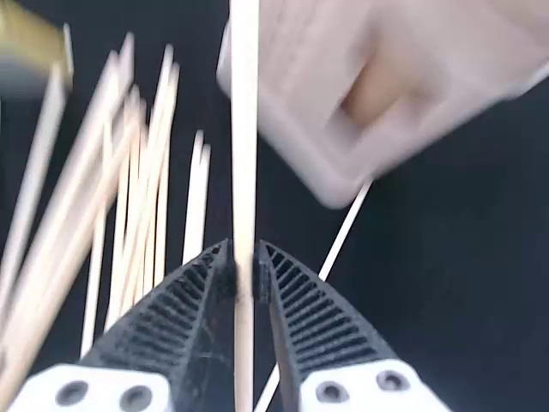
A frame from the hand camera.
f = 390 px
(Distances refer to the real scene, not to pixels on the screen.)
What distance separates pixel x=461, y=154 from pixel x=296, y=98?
Approximately 15.4 cm.
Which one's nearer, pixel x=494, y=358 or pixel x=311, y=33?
Pixel x=311, y=33.
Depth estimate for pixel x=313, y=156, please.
Approximately 26.0 cm.
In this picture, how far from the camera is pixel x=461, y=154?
Approximately 30.4 cm.
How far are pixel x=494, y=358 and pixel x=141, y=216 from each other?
Approximately 25.7 cm.
